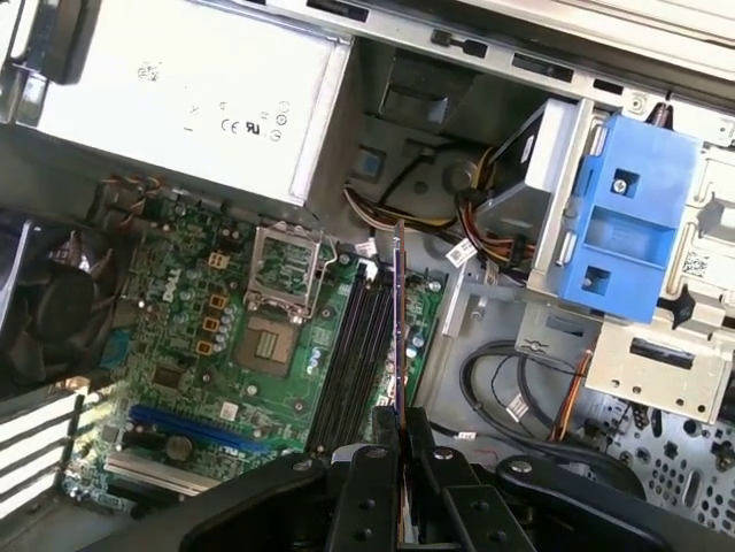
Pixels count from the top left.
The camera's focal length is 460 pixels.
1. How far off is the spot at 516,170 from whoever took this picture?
0.227 metres
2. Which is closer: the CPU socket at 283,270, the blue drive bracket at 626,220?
the blue drive bracket
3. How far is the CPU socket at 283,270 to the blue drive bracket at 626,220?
0.233 metres
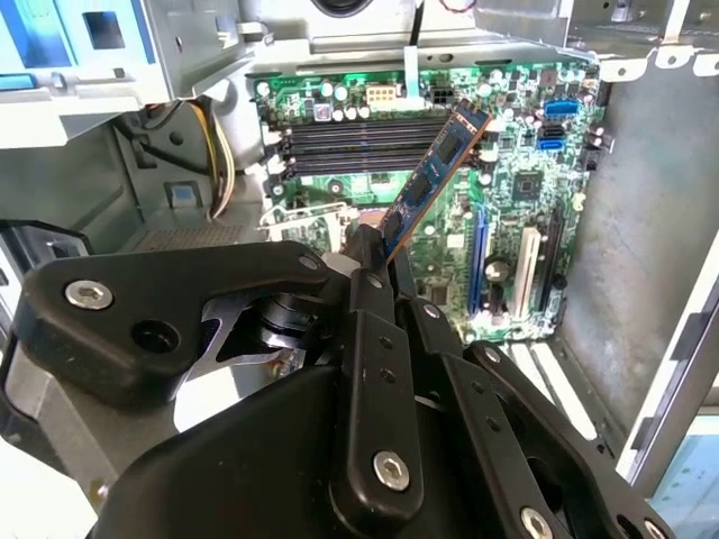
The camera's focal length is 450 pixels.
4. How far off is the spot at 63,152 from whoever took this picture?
0.250 metres
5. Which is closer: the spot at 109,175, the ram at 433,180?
the ram at 433,180
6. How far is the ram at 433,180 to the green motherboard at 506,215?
0.239 metres
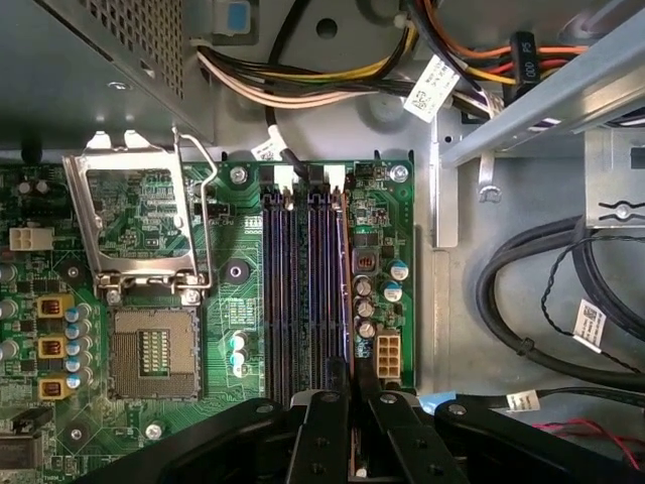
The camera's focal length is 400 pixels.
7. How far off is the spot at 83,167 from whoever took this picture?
0.159 metres
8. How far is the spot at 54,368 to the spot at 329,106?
0.175 metres
